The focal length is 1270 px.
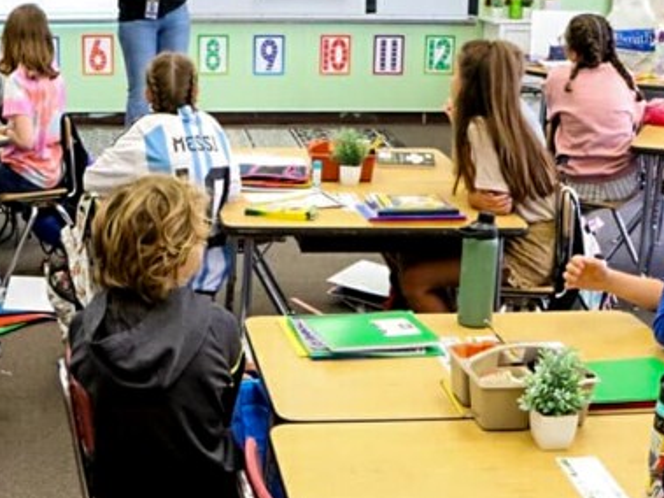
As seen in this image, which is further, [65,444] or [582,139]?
[582,139]

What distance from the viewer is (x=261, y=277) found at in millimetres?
4593

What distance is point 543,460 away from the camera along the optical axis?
7.40ft

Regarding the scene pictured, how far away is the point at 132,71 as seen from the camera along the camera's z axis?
6681 millimetres

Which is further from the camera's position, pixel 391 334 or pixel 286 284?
pixel 286 284

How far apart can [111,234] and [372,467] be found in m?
0.72

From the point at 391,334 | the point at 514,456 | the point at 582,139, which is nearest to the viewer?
the point at 514,456

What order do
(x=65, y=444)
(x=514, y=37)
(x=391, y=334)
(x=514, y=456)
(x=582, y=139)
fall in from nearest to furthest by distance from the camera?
(x=514, y=456)
(x=391, y=334)
(x=65, y=444)
(x=582, y=139)
(x=514, y=37)

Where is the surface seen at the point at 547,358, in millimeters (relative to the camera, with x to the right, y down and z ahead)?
(379, 194, 2324)

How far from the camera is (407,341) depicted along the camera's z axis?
9.07 ft

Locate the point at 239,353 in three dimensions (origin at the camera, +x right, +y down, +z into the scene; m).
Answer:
(-0.19, 0.21, 2.61)

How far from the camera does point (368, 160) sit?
4.45m

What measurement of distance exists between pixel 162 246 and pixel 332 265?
11.7 ft

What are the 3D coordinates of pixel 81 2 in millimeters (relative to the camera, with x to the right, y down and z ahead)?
(-1773, -1749, 8887)

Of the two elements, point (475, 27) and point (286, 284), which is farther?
point (475, 27)

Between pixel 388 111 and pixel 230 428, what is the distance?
278 inches

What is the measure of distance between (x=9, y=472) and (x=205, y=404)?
4.65ft

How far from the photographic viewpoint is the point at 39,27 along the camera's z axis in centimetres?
534

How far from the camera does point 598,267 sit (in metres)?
2.97

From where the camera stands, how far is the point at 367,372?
2618mm

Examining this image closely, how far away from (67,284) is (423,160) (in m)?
1.46

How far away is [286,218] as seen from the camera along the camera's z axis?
13.0 feet

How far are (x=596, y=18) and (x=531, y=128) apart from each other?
5.55ft
